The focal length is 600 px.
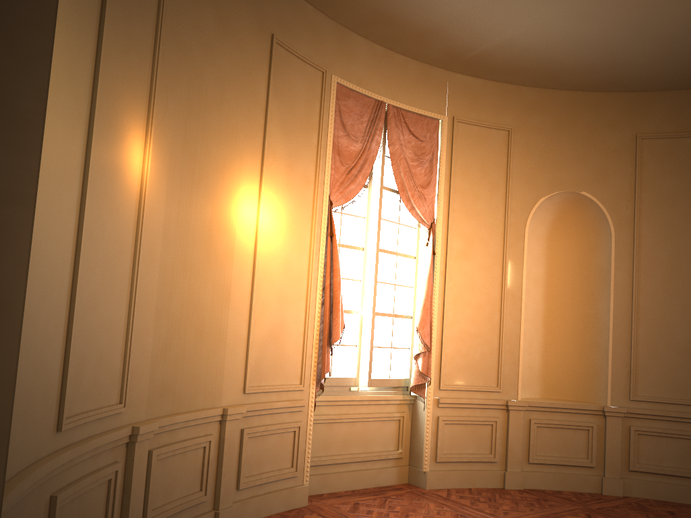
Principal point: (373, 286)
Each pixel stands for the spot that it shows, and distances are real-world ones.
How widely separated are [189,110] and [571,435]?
4836 mm

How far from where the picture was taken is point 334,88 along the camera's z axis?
537 centimetres

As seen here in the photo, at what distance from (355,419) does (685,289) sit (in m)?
3.62

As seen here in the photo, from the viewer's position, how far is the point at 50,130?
218 centimetres

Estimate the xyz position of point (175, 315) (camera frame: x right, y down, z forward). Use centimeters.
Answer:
(-124, 18, 375)

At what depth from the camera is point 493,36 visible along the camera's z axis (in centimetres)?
550

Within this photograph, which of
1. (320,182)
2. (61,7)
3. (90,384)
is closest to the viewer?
(61,7)

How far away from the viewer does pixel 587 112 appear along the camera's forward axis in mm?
6504

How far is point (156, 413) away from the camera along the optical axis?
3.58 meters

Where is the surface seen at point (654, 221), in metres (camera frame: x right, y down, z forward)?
(2.96, -0.68, 6.29)

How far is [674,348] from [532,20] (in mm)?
3521

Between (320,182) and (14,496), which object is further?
(320,182)

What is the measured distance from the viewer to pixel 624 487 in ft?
20.0

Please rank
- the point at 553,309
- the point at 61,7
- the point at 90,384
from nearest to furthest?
the point at 61,7, the point at 90,384, the point at 553,309

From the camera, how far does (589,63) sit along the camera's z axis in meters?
5.89

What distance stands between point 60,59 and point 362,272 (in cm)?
381

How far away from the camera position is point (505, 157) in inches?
252

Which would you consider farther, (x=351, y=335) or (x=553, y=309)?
(x=553, y=309)

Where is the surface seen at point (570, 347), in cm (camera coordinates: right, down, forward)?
(221, 68, 670)

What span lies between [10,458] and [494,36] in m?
5.07

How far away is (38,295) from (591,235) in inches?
229

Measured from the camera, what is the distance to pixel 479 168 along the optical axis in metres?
6.30

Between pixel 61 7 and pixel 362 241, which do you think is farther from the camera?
pixel 362 241
